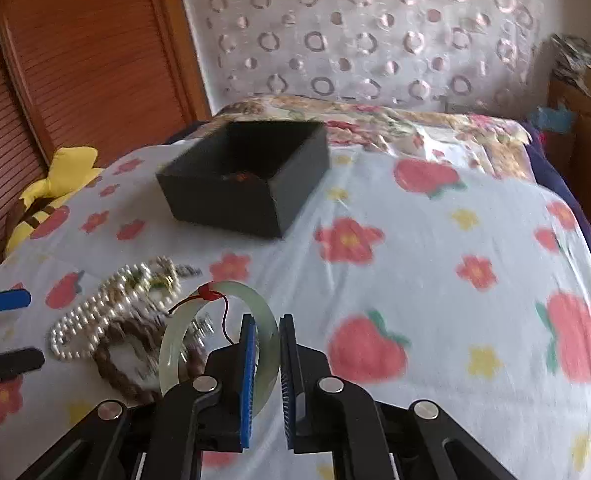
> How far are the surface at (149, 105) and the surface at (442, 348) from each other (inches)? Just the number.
49.8
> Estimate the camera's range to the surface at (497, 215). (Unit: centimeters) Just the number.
25.1
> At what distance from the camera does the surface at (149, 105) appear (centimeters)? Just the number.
104.8
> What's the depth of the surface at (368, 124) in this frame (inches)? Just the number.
44.2
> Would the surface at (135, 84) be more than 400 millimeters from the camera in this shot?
yes
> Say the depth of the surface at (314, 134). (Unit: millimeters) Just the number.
274
